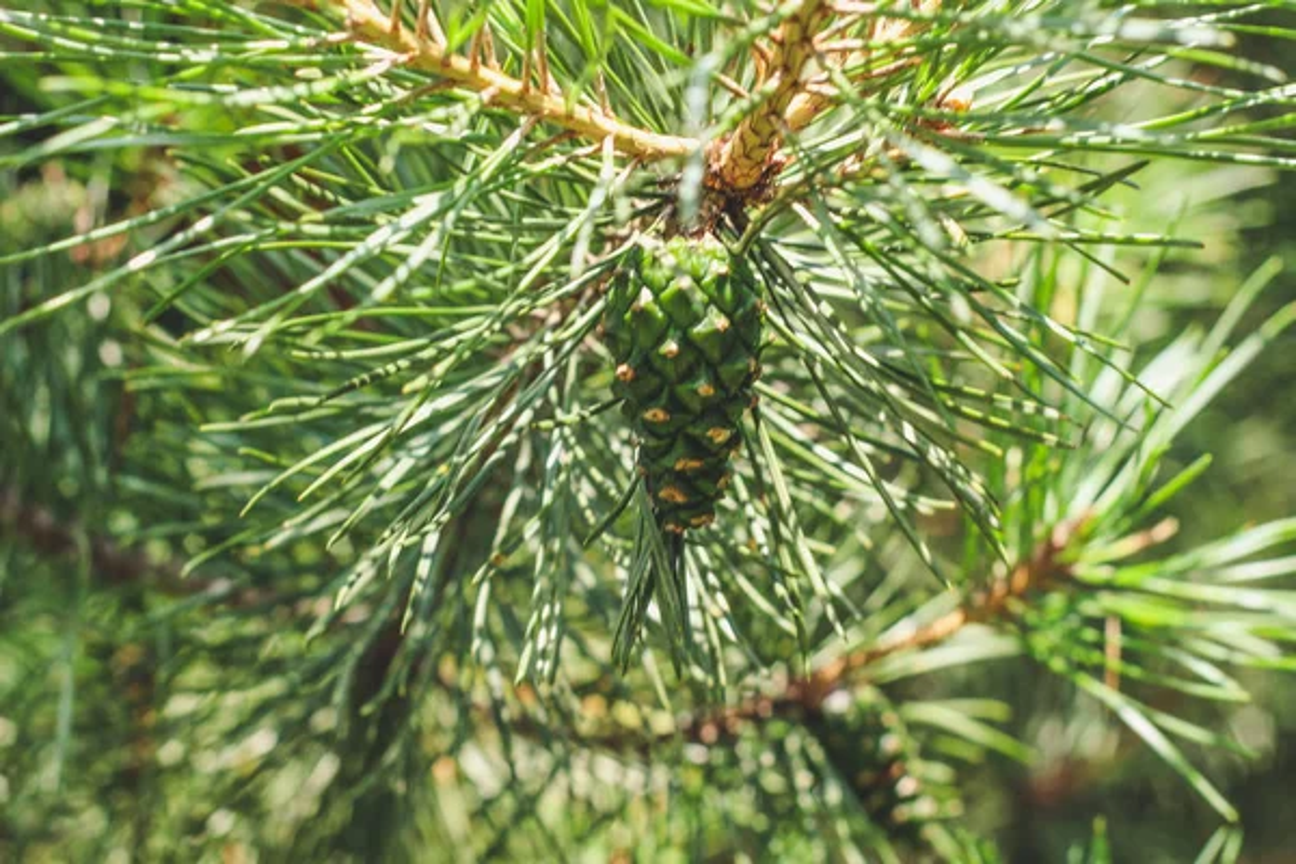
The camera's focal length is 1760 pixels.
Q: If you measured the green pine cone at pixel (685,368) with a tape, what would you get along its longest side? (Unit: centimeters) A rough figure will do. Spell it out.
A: Four centimetres
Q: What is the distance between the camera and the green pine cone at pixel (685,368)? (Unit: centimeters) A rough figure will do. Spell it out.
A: Twenty-five centimetres
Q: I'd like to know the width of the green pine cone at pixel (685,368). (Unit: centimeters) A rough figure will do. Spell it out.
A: Two centimetres
